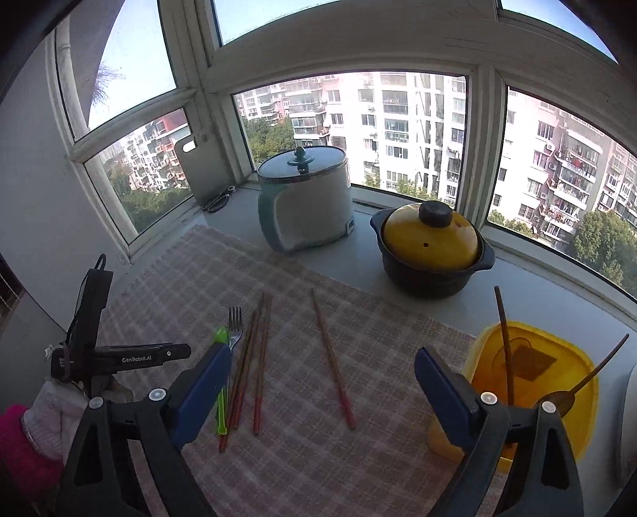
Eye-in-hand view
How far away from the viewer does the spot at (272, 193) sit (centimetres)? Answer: 36.4
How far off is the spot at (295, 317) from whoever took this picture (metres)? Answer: 0.360
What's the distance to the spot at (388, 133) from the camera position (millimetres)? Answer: 421
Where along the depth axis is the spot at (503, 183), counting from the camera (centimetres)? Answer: 33.6
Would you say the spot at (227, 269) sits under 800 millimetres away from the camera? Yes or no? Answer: yes
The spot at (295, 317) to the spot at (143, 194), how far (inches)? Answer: 24.4
